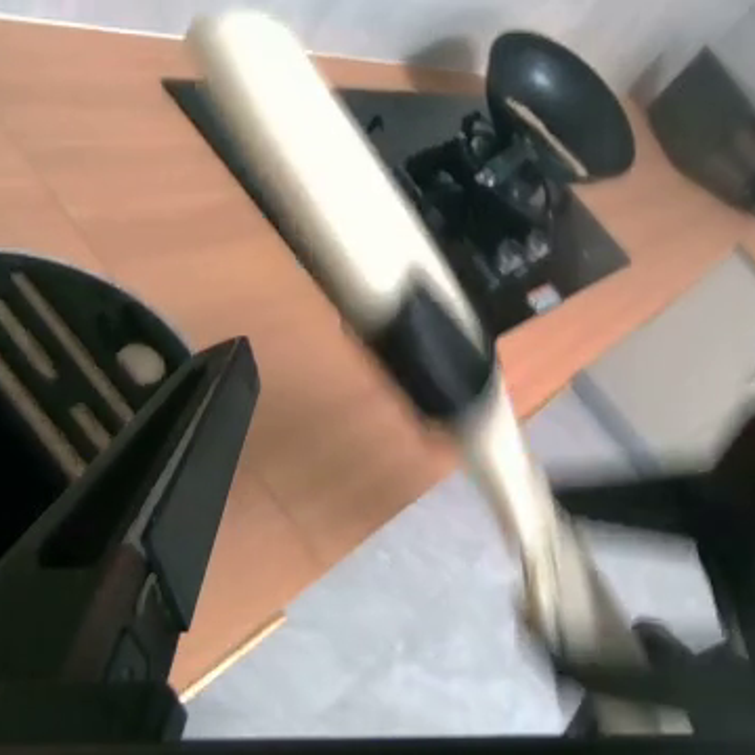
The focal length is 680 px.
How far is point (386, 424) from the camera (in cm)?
65.8
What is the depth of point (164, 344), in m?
0.295
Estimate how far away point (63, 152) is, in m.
0.589
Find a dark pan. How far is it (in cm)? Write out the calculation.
Location: (558, 105)
Edge pixels: (488, 60), (634, 156)
Size in the image = sqrt((634 - 488)^2 + (156 - 60)^2) = 175 px
Physical size: about 26.7 cm
Distance from the camera = focal length * physical size / size in the image = 680 * 26.7 / 175 = 103.7 cm
